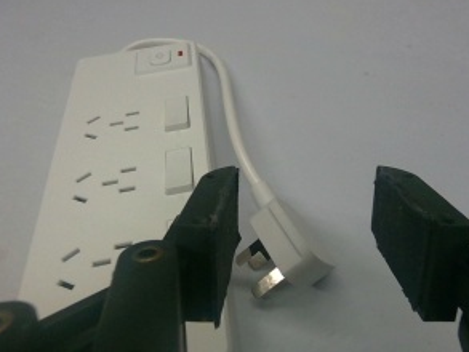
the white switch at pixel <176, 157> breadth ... 0.5 inches
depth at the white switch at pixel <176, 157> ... 7.3 inches
